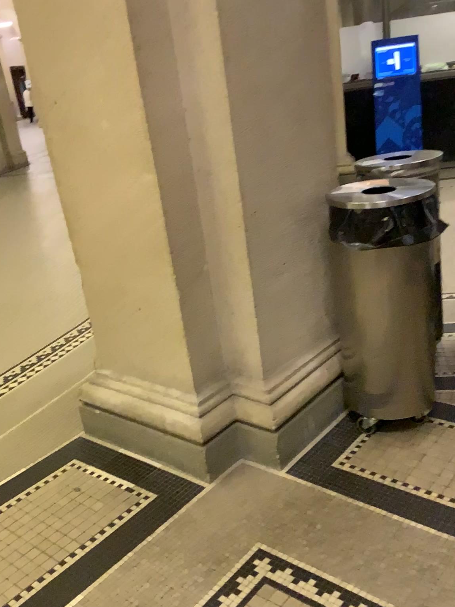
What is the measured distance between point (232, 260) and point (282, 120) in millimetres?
516

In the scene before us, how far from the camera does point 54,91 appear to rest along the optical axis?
2.15m

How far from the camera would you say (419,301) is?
224 centimetres

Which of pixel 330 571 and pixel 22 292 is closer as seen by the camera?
pixel 330 571

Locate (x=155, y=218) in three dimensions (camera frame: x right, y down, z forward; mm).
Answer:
(-233, -276, 2059)

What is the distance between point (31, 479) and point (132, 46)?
1.62 meters

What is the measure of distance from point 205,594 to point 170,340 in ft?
2.77

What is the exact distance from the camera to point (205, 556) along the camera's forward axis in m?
1.90

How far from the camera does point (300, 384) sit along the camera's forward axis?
239 centimetres

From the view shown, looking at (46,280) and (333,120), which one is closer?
(333,120)

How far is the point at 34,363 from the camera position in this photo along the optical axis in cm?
353

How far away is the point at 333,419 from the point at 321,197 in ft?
2.88

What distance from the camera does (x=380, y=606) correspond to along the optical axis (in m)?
1.63

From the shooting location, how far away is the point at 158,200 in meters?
2.04

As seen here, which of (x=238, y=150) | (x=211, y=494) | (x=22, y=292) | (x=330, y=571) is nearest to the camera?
(x=330, y=571)

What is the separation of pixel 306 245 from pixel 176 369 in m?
0.68

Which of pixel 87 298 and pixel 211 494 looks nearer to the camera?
pixel 211 494

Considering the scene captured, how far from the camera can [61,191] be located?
234 cm

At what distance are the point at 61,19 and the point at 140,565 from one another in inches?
67.5

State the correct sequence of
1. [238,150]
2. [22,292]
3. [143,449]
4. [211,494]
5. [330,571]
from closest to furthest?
1. [330,571]
2. [238,150]
3. [211,494]
4. [143,449]
5. [22,292]

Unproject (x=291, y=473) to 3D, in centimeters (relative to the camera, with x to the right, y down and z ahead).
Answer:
(23, 61, 225)

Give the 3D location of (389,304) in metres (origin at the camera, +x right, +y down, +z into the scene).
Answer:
(0.56, 0.00, 2.16)

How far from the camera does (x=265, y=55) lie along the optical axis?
6.81 feet
